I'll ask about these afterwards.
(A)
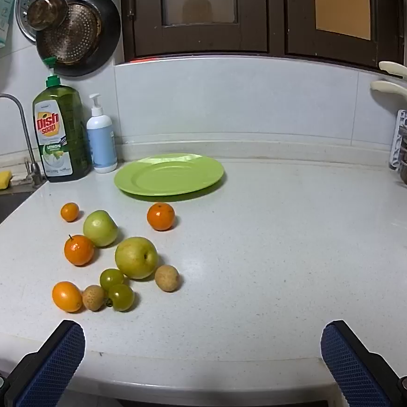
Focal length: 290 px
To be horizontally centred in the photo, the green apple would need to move right.
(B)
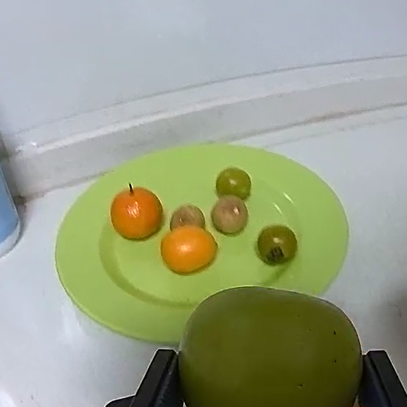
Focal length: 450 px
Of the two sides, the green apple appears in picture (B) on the right.
